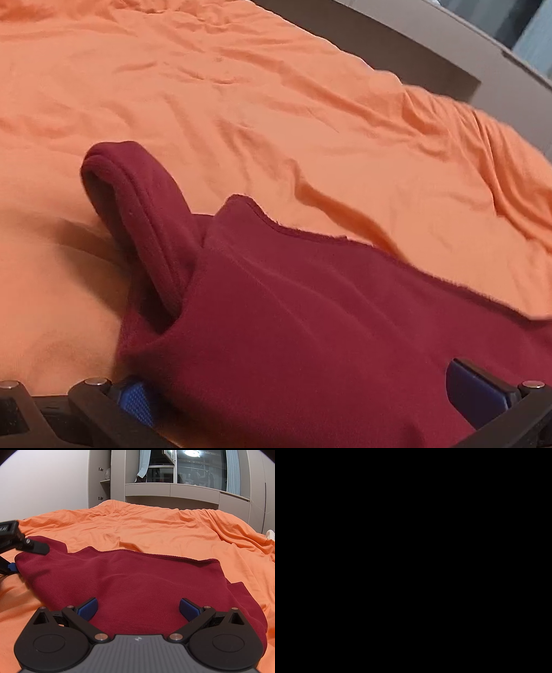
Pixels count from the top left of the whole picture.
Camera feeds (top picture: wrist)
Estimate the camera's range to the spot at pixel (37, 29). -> Maybe 0.507 meters.
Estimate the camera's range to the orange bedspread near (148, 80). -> Maybe 0.520 meters.
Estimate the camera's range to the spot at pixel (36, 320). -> Maybe 0.113 meters.
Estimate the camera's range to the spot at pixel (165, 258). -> Maybe 0.148 meters.
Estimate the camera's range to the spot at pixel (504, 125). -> Maybe 0.863 meters.
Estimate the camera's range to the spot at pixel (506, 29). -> Maybe 2.126 meters.
